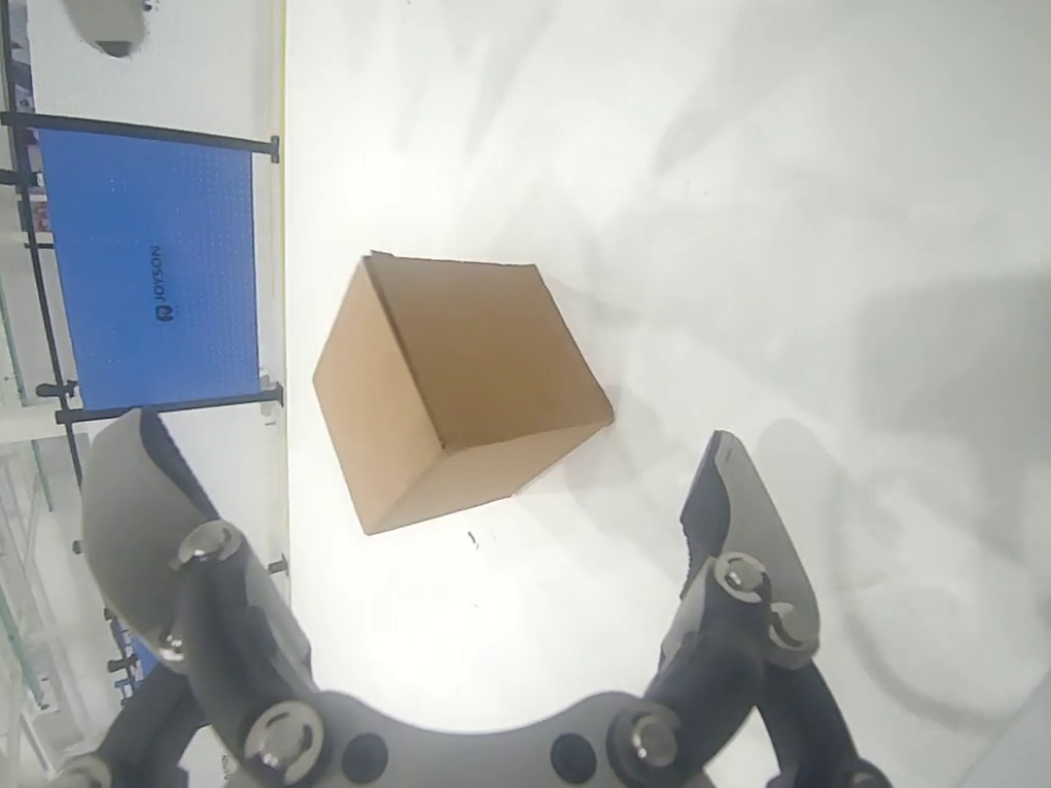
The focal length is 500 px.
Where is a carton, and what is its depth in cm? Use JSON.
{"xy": [456, 390], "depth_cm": 15.8}
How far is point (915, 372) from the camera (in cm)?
11.4
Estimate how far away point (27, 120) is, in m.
2.065
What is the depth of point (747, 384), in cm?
14.9
